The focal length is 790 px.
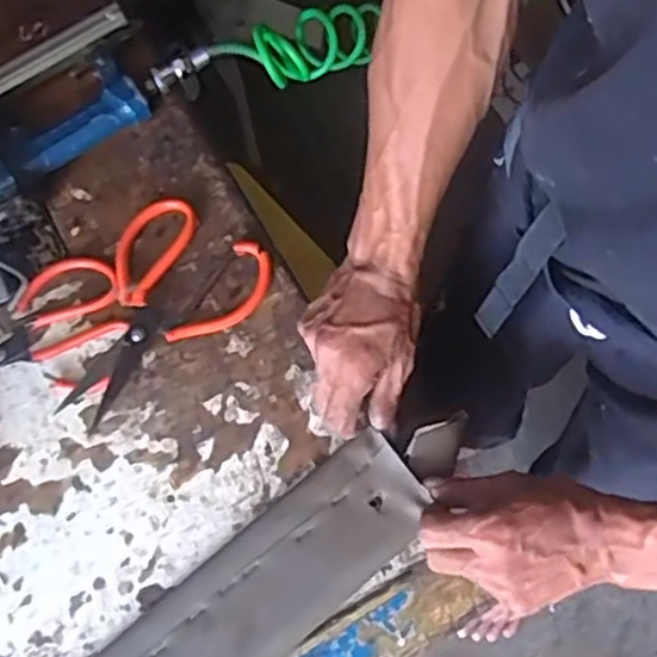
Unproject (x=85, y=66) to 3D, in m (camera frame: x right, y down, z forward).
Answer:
(-0.211, -0.229, 0.687)

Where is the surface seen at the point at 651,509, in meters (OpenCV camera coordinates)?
(0.199, 0.111, 0.483)

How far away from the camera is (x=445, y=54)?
45.4cm

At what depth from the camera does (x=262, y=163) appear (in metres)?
1.419

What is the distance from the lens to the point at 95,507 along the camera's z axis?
614 mm

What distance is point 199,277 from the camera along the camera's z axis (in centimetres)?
65.2

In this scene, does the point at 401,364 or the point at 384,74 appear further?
the point at 401,364

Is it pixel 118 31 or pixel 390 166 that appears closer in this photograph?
pixel 390 166

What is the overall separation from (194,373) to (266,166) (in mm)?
853

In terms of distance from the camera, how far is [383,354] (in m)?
0.549

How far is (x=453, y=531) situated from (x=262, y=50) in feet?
1.456

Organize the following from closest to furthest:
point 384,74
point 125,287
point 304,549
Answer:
point 384,74
point 304,549
point 125,287

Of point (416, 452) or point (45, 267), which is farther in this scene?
point (45, 267)

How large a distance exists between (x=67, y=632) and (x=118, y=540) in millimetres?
72

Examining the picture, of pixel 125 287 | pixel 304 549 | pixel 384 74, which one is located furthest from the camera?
pixel 125 287

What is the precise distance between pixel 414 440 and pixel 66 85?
1.403 ft

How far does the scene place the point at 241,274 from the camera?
2.144 feet

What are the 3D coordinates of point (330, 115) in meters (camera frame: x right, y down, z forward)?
(0.005, -0.388, 1.419)

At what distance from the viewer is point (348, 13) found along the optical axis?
0.793 m

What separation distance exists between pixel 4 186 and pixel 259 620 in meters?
0.382

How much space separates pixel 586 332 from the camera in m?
0.539

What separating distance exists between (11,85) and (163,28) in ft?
2.542

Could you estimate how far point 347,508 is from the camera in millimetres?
579
